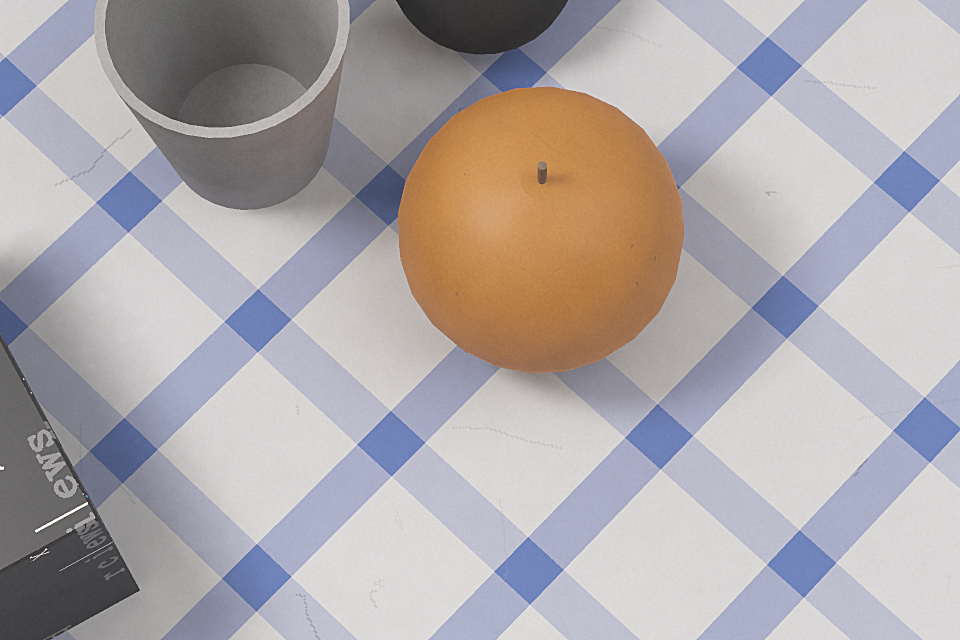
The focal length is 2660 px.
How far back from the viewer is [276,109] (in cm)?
79.8

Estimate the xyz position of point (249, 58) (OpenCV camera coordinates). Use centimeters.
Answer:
(-6.9, -7.9, 80.0)

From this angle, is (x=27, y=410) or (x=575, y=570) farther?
(x=575, y=570)

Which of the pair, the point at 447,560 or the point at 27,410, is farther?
the point at 447,560

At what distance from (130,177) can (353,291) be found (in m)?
0.08

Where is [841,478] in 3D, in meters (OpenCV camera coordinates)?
(0.104, 0.045, 0.762)

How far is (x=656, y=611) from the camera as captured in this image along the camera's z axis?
74.9 cm

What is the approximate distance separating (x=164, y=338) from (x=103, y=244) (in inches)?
1.39

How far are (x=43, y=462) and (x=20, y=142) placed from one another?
0.15m

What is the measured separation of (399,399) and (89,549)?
115mm

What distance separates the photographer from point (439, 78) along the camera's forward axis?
2.641 feet

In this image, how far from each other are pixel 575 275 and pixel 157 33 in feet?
0.48

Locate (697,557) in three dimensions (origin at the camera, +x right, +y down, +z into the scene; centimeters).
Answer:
(6.2, 6.7, 75.5)

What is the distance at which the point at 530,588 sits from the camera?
75.2 cm

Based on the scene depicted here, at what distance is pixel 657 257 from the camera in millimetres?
725

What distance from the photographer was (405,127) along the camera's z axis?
80.0 centimetres

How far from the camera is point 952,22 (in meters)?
0.81

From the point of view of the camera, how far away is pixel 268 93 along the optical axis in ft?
2.62

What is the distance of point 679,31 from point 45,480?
25.0 centimetres

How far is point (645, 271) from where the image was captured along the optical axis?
72.2 centimetres

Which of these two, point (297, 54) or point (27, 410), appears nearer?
point (27, 410)
